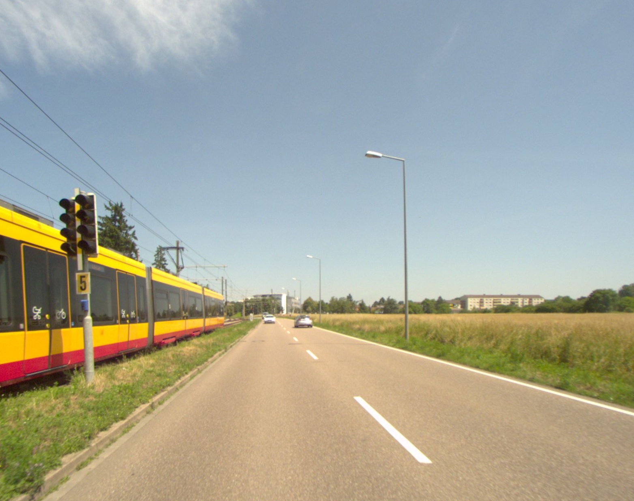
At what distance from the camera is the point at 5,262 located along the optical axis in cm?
571

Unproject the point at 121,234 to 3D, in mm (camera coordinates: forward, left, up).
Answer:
(62217, 34417, 2882)

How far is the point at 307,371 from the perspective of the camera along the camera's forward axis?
1011cm

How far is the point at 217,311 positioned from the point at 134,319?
60.3 feet

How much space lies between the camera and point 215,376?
31.4ft

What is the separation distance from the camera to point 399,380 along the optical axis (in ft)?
28.8

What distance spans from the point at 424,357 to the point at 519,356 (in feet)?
10.9

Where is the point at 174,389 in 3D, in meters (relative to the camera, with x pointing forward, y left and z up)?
(7.16, 3.05, -2.91)

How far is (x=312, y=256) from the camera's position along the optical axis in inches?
1857

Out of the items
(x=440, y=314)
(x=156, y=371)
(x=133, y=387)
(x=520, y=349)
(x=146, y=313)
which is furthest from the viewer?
(x=440, y=314)

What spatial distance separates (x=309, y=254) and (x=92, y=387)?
135ft

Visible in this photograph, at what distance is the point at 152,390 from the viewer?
6644 mm

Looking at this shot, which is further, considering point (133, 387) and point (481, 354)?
point (481, 354)

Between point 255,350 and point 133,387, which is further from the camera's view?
point 255,350

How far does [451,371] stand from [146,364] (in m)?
8.43

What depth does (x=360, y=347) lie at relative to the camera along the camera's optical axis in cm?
1677

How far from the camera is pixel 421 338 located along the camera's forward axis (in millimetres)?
17759

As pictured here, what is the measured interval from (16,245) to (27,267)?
0.40 m

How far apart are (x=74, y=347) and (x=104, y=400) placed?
2.55m

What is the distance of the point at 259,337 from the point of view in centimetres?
2487

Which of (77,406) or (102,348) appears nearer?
(77,406)

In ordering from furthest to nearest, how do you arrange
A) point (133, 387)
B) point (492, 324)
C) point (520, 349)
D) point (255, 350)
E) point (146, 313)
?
point (255, 350) → point (492, 324) → point (146, 313) → point (520, 349) → point (133, 387)

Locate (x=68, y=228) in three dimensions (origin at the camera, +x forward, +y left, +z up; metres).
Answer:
(6.38, 4.56, 0.41)
